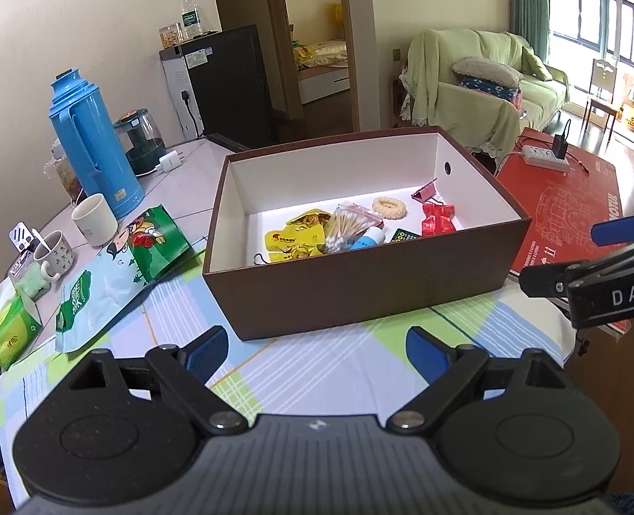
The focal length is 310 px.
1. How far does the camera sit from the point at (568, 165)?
66.7 centimetres
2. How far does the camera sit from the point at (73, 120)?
41.7 centimetres
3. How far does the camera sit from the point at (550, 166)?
69.7 centimetres
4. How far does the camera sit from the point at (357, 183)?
50.7 centimetres
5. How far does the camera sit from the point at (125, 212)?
59.3 centimetres
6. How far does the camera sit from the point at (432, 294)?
33.8 centimetres
